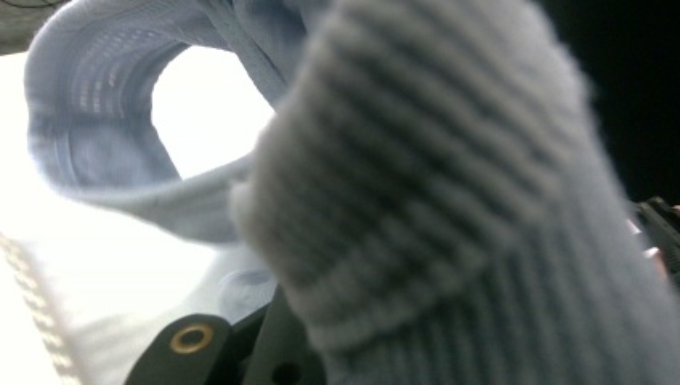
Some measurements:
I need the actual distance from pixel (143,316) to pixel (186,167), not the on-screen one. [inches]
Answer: 5.4 inches
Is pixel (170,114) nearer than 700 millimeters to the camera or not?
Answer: yep
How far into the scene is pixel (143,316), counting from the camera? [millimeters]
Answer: 265 millimeters
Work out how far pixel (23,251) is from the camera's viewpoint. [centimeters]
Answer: 26.1 centimeters
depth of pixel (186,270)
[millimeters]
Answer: 290 millimeters
